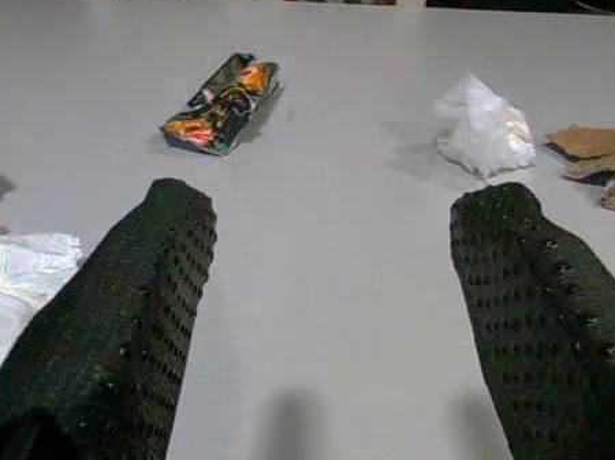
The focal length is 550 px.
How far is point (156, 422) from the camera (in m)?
0.07
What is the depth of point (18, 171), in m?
0.29
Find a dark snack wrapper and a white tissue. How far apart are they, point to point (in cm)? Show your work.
Dark snack wrapper: pixel (211, 120), depth ≈ 32.5 cm
White tissue: pixel (484, 137), depth ≈ 30.5 cm
Gap across the image ≈ 15.6 cm
Depth gap = 32.5 - 30.5 = 2.0 cm
Distance = √(gap across the image² + depth gap²) = √(15.6² + 2.0²) = 15.7 cm
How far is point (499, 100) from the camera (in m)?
0.31
